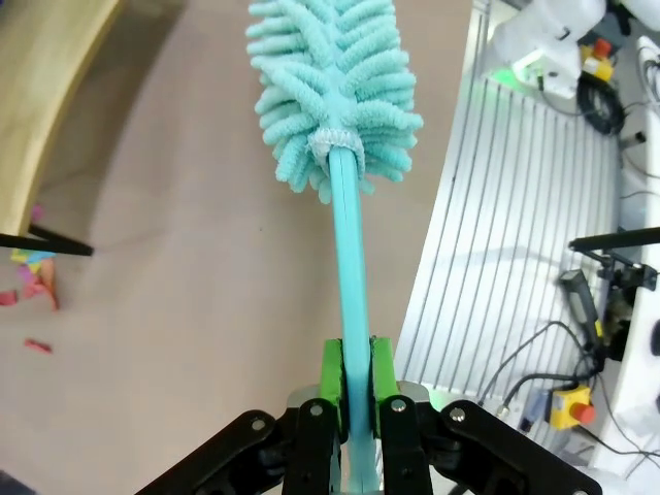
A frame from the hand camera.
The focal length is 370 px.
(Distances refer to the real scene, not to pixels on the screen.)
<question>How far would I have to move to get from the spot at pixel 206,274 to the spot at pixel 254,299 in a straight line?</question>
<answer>0.063 m</answer>
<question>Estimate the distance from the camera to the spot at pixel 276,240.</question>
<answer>0.432 m</answer>
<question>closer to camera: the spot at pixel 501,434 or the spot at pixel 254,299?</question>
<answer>The spot at pixel 501,434</answer>
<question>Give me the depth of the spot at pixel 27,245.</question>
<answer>0.259 m</answer>
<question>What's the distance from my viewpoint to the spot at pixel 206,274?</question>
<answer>0.418 m</answer>
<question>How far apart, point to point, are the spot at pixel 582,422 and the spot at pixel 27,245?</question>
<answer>0.855 m</answer>
